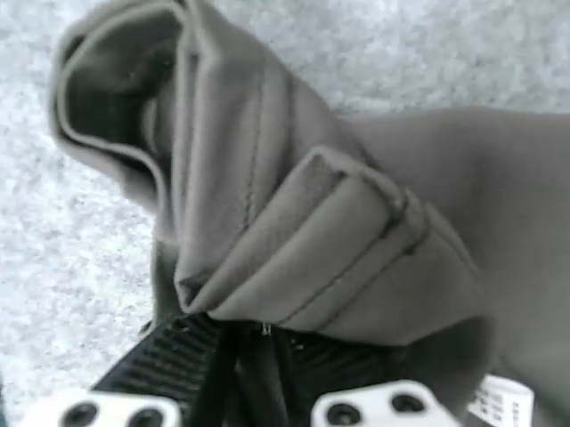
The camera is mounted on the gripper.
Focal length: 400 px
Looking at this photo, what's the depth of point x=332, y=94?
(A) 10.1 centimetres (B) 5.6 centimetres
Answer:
(A)
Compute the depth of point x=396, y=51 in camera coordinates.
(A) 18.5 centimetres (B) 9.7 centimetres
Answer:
(B)
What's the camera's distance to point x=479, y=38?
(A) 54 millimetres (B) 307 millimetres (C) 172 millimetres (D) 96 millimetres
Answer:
(D)
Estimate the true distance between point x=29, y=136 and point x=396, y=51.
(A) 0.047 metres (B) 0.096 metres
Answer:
(B)
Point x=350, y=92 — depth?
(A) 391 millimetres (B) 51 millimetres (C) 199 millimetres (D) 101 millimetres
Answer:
(D)
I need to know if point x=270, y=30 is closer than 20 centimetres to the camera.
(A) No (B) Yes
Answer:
(B)
